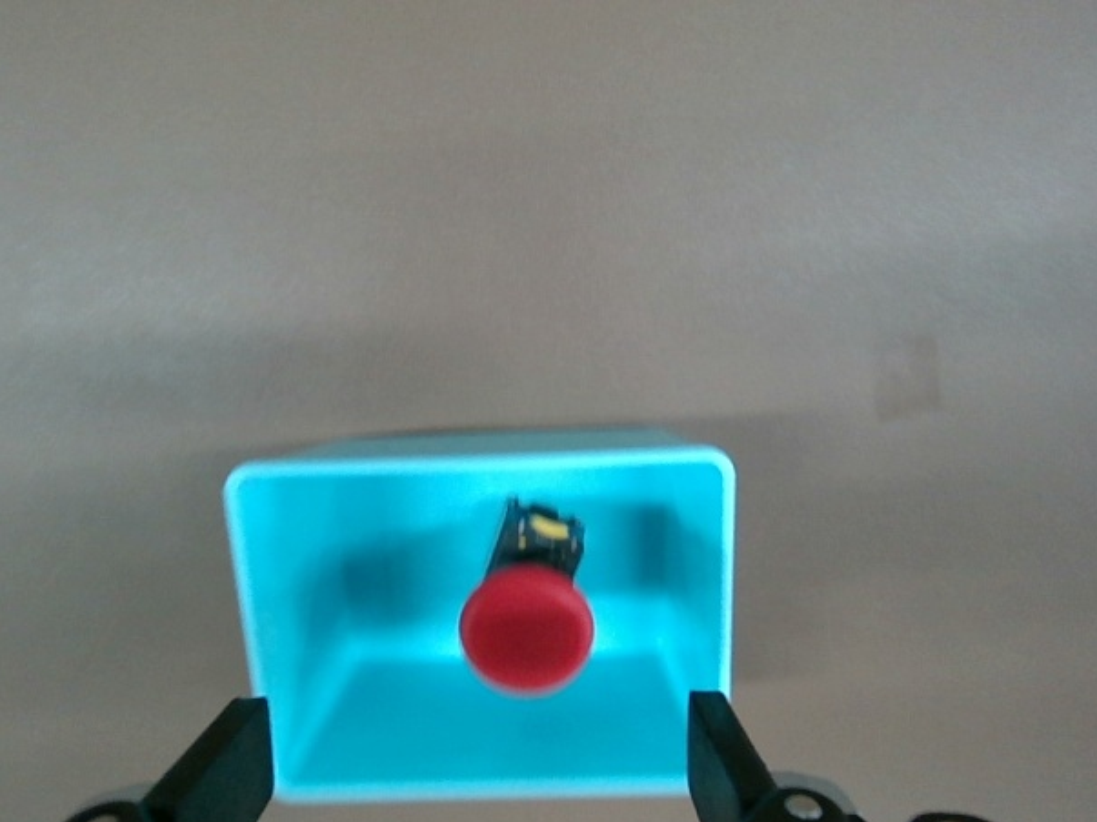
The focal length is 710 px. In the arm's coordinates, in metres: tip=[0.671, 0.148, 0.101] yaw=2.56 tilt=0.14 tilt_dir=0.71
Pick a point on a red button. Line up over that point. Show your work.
Red button: pixel (524, 633)
Spot straight below the gripper: (496, 633)
Offset right in the picture ≈ 0.009 m
Offset up in the picture ≈ 0.000 m
Picture right, in the arm's axes = (cos(yaw), sin(yaw)) = (cos(2.56), sin(2.56)) = (-0.836, 0.549)
Picture up, in the arm's axes = (-sin(yaw), cos(yaw)) = (-0.549, -0.836)
Move = offset right × picture right + offset up × picture up = 0.009 × (-0.836, 0.549) + 0.000 × (-0.549, -0.836) = (-0.008, 0.005) m
New position = tip + move = (0.671, 0.148) + (-0.008, 0.005) = (0.663, 0.153) m
Length of the move = √((-0.008)² + 0.005²) = 0.009 m
Already lined up (within 0.02 m)? 0.009 < 0.02, so yes
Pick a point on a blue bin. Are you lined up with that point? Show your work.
Blue bin: pixel (262, 601)
Spot straight below the gripper: (496, 633)
Offset right in the picture ≈ -0.074 m
Offset up in the picture ≈ 0.003 m
Picture right, in the arm's axes = (cos(yaw), sin(yaw)) = (cos(2.56), sin(2.56)) = (-0.836, 0.549)
Picture up, in the arm's axes = (-sin(yaw), cos(yaw)) = (-0.549, -0.836)
Move = offset right × picture right + offset up × picture up = -0.074 × (-0.836, 0.549) + 0.003 × (-0.549, -0.836) = (0.060, -0.043) m
New position = tip + move = (0.671, 0.148) + (0.060, -0.043) = (0.731, 0.105) m
Length of the move = √(0.060² + (-0.043)²) = 0.074 m
Lined up (within 0.02 m)? 0.074 ≥ 0.02, so no
